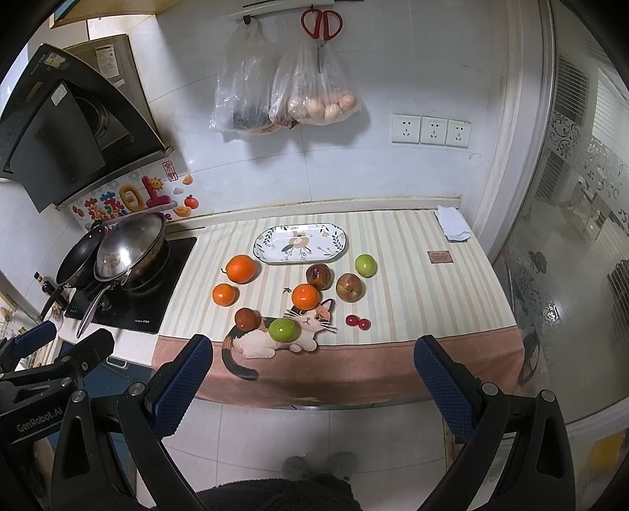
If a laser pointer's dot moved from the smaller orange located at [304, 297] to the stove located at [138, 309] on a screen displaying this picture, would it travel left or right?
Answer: Left
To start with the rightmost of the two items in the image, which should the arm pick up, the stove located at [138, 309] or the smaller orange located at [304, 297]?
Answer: The smaller orange
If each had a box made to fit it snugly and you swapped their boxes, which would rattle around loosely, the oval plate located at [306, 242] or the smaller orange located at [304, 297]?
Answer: The smaller orange
